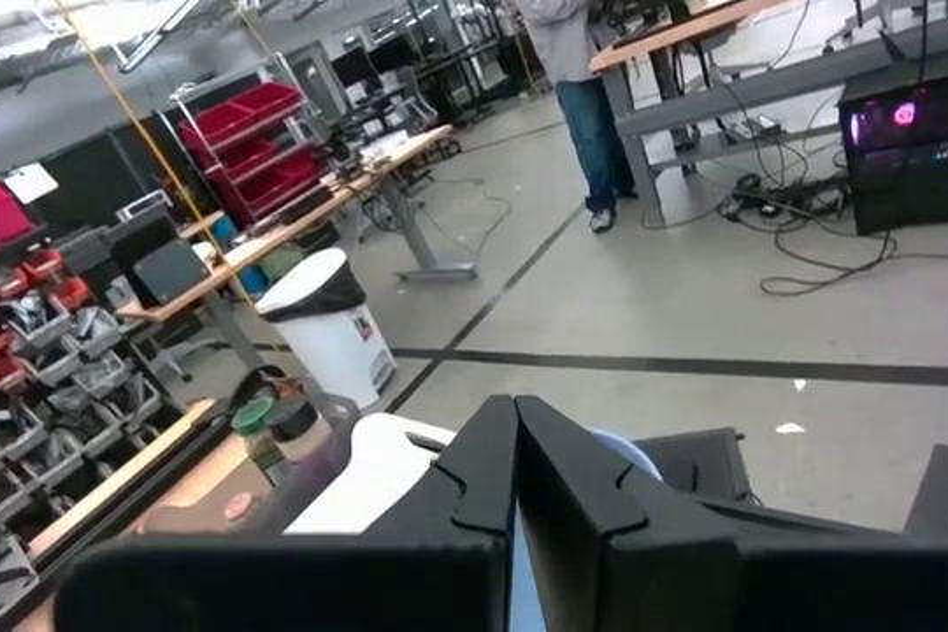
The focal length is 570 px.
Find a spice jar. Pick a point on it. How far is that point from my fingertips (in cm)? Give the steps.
Where the fingertips would meet: pixel (510, 416), depth ≈ 10.9 cm
Spice jar: pixel (248, 423), depth ≈ 52.5 cm
Forward = object depth - fingertip depth = 52.5 - 10.9 = 41.6 cm
Right of the fingertips ≈ -20.3 cm
Down from the fingertips ≈ 7.8 cm
Straight-line distance = sqrt(forward^2 + right^2 + down^2) = sqrt(41.6^2 + (-20.3)^2 + 7.8^2) = 46.9 cm
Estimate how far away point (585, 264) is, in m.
2.730
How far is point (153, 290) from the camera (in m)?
2.151
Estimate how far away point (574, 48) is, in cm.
252.8
